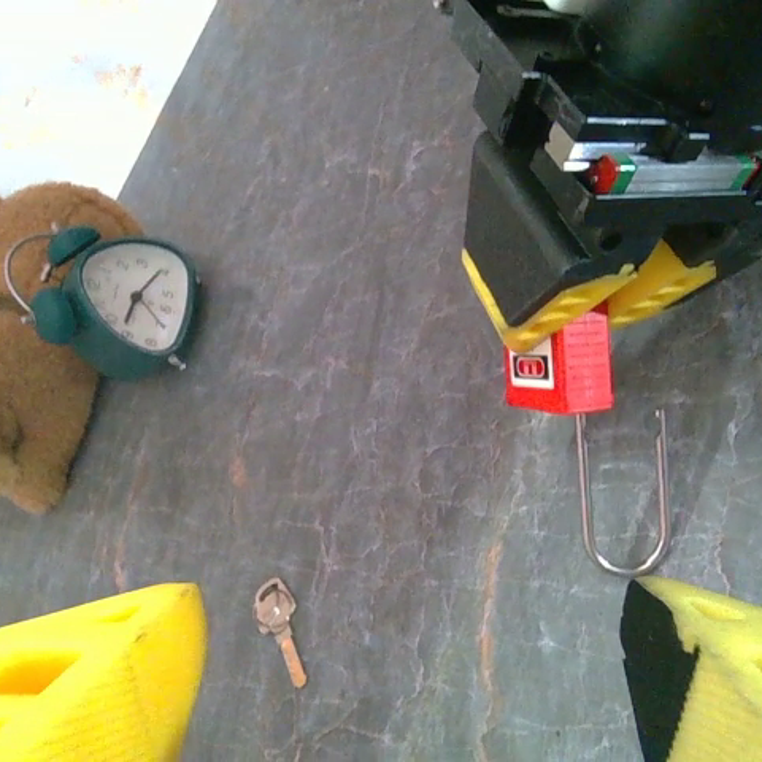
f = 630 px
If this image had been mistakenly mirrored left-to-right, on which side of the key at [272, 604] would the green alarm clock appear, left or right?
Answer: Right.
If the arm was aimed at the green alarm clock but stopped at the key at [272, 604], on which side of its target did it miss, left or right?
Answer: Right.
